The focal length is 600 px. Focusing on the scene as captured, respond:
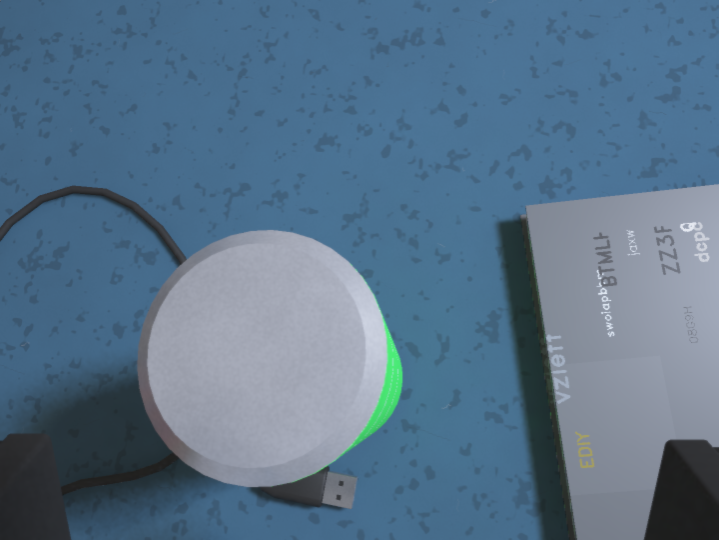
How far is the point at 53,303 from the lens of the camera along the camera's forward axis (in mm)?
271

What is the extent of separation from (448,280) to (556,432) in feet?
0.24

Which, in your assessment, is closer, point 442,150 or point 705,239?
point 705,239

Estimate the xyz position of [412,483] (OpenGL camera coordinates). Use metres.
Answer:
(0.021, -0.085, -0.240)

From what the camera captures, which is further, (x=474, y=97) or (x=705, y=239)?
(x=474, y=97)

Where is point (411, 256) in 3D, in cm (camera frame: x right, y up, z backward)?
(2.3, 0.6, -26.0)

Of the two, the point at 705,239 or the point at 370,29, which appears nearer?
the point at 705,239

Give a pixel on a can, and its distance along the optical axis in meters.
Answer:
(266, 359), 0.121 meters

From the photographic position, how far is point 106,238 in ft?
0.90

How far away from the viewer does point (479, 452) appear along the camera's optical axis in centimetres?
24.0

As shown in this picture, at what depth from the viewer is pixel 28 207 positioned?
27.8 cm

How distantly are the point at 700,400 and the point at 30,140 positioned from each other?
31.2 cm

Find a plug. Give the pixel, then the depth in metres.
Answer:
(318,489), 0.234 metres

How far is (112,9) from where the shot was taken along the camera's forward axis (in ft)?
0.99

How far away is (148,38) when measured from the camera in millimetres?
295

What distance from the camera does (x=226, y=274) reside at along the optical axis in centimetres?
12.6

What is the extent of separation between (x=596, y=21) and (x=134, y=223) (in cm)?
23.0

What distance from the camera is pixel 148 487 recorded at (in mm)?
250

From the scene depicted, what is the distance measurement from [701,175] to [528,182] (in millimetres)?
72
